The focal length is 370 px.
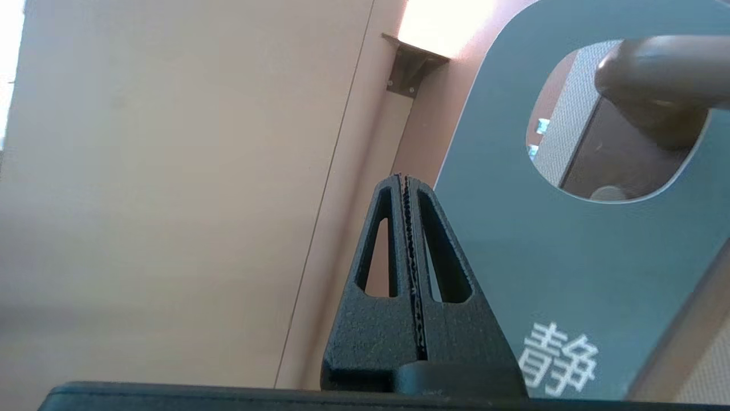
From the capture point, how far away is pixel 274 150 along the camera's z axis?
45.0cm

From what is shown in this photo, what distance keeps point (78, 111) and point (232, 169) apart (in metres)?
0.159

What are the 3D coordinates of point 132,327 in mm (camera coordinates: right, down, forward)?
(-306, 157, 477)

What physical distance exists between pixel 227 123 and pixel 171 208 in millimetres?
124

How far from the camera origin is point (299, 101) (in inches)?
17.23

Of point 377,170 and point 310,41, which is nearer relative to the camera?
point 310,41

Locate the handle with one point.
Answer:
[662,63]

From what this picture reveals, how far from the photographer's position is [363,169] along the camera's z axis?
1.731 ft

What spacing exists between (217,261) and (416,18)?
0.400 metres

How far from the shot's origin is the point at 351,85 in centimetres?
45.3

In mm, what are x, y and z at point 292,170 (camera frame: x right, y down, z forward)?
(-94, -47, 468)

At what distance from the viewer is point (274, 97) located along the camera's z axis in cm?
42.6

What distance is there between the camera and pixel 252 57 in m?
0.401

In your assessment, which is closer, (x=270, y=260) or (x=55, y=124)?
(x=55, y=124)

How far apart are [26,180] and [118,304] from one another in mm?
177

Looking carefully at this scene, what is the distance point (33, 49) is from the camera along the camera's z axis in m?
0.337

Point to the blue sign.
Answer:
(542, 245)

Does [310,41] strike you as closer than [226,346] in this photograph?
Yes

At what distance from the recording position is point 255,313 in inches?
20.88
